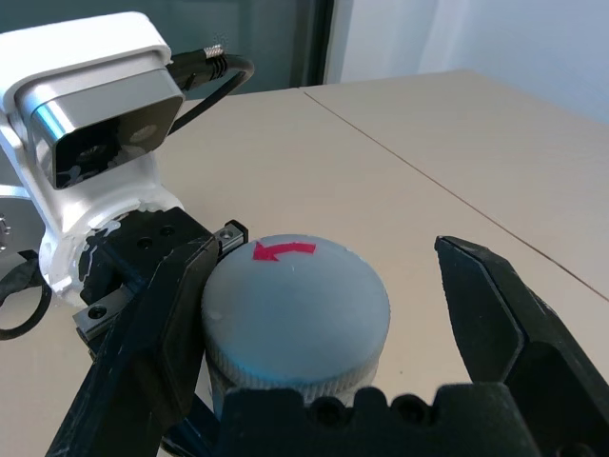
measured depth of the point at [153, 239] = 131 mm
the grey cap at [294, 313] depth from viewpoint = 92 mm
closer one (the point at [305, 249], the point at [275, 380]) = The point at [275, 380]
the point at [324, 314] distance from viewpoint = 92 mm
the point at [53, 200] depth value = 126 mm
